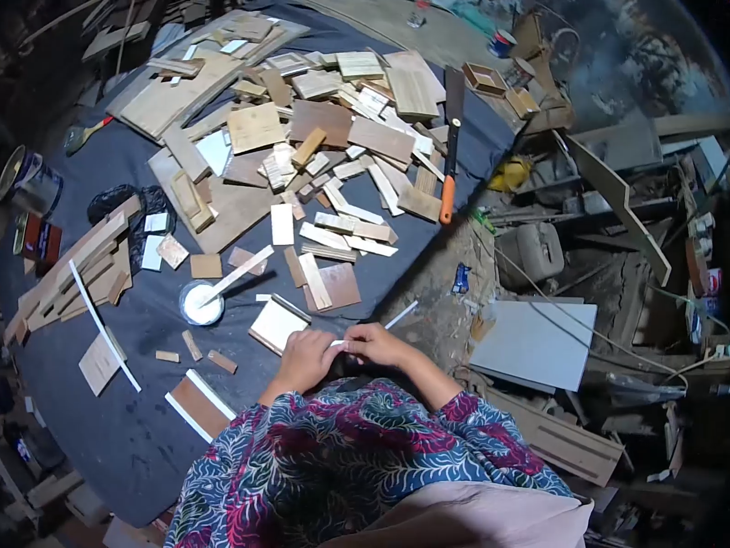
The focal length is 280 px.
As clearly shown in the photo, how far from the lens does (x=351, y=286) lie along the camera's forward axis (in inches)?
23.43

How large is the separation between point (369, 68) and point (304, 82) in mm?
198

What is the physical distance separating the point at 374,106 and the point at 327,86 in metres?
0.133

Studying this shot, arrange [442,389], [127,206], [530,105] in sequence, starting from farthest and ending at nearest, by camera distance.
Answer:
[530,105]
[127,206]
[442,389]

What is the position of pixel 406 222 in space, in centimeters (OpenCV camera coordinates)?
(9.9, -12.3, 65.6)

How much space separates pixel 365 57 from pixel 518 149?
132.4 cm

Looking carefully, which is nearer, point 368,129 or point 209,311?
point 209,311

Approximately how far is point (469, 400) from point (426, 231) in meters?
0.414

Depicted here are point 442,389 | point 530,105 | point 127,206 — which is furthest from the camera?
point 530,105

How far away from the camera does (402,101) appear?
0.630 metres

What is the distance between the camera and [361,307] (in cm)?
59.2

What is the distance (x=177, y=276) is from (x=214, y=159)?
28.7 cm

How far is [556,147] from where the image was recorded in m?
1.396

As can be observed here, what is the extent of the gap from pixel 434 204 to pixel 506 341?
918 mm

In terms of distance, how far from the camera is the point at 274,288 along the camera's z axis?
0.565m

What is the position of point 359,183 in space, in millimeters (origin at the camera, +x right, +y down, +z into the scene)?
(-11, -214, 645)

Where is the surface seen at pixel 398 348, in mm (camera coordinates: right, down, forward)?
(52, 116, 423)

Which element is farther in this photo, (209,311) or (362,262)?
(362,262)

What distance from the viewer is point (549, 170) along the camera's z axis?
1557mm

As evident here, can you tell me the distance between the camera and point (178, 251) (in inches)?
20.45

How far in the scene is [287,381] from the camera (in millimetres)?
392

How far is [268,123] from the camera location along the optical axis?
54.5 cm

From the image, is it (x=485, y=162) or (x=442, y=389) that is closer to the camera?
(x=442, y=389)
